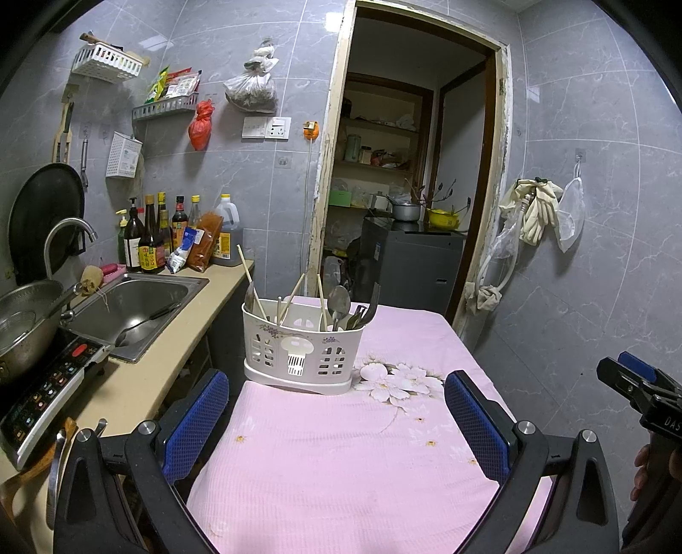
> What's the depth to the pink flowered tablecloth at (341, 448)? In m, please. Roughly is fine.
~0.32 meters.
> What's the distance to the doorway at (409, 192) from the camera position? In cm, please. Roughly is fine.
~204 centimeters.
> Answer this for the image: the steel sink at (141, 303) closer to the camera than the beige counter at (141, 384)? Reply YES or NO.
NO.
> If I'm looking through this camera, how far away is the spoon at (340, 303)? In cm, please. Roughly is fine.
~40 centimeters.
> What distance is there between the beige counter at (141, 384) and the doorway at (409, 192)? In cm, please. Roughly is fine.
~220 centimeters.
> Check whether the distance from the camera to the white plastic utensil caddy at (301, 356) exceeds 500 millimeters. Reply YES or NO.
NO.
